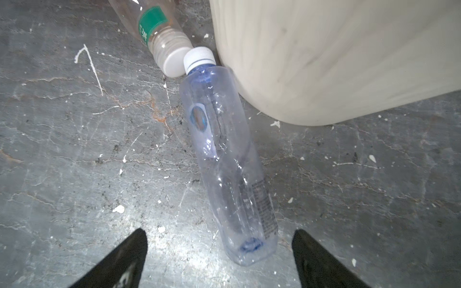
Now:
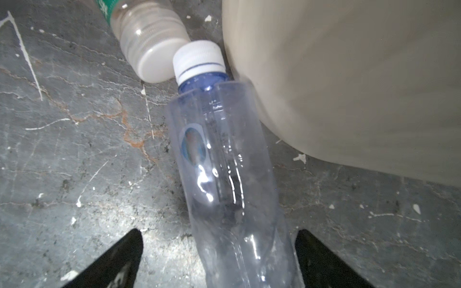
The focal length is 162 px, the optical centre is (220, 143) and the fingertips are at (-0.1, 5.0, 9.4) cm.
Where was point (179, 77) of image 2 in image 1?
[187, 69]
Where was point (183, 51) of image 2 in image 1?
[189, 53]
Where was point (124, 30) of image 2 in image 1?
[155, 46]
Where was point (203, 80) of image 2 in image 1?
[201, 69]
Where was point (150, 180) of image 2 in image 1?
[170, 143]
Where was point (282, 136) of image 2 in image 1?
[259, 108]
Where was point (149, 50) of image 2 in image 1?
[169, 55]
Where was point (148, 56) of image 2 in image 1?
[169, 59]
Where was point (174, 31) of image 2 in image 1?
[183, 43]
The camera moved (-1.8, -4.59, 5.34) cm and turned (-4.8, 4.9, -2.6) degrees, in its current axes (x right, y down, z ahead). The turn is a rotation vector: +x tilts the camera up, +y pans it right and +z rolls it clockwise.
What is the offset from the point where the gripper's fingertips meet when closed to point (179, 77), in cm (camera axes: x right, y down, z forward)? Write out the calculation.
Same point in image 1: (187, 69)
Lens distortion: small, but non-square pixels can throw off triangulation
Depth by eye ≈ 9.4 cm
Right of the camera ≈ -2.4 cm
Down from the camera ≈ -3.6 cm
From the fingertips = (right, down, depth) − fingertips = (-2.4, -3.6, 9.4) − (-0.1, 5.0, 9.4) = (-2.3, -8.6, 0.0) cm
Between the fingers? no
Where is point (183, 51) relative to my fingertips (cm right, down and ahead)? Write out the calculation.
Same point in image 1: (189, 53)
Lens distortion: small, but non-square pixels can throw off triangulation
Depth by eye ≈ 9.0 cm
Right of the camera ≈ -2.1 cm
Down from the camera ≈ -4.8 cm
From the fingertips = (right, down, depth) − fingertips = (-2.1, -4.8, 9.0) − (-0.1, 5.0, 9.4) = (-2.0, -9.8, -0.4) cm
Between the fingers? no
